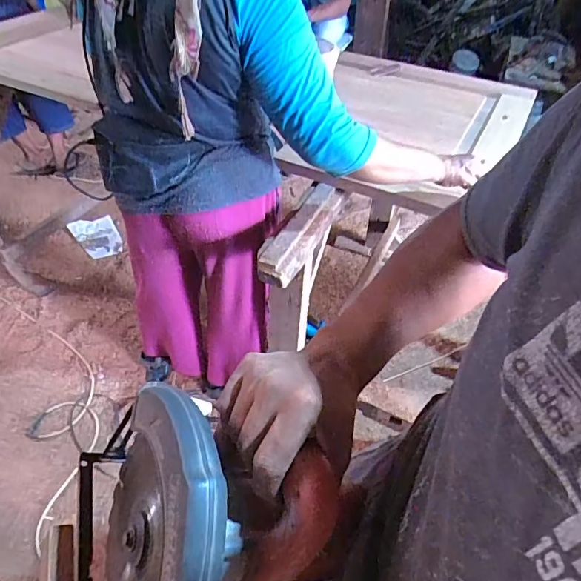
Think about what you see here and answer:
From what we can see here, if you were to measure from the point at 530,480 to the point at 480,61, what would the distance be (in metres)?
2.467

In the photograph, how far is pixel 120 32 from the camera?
2.383 ft

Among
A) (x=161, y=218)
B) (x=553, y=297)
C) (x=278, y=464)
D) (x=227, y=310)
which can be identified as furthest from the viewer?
(x=227, y=310)

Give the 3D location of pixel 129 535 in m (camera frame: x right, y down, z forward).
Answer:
(-0.125, 0.190, 0.356)

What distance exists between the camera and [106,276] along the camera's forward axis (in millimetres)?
1929

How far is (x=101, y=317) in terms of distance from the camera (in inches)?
70.21

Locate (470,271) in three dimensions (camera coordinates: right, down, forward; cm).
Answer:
(16.4, -1.7, 41.7)

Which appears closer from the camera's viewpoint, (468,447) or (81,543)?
(468,447)

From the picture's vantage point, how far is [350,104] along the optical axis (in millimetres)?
1219

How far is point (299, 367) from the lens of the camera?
35.3cm

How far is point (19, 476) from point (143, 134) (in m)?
1.084

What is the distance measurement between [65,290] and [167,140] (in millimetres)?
1249

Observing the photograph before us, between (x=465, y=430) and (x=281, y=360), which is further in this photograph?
(x=281, y=360)

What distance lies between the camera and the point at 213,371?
4.963ft

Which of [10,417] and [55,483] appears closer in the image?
[55,483]

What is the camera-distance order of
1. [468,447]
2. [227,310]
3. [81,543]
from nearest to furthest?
[468,447], [81,543], [227,310]

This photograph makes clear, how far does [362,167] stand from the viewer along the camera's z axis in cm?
81.0

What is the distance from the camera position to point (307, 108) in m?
0.743

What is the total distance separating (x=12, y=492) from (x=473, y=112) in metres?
1.647

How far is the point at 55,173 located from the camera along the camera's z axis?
254.7 centimetres

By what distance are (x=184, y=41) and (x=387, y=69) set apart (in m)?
0.884

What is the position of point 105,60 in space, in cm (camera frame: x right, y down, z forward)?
(-32.9, -40.9, 81.4)

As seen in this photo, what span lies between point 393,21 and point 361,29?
0.239 meters
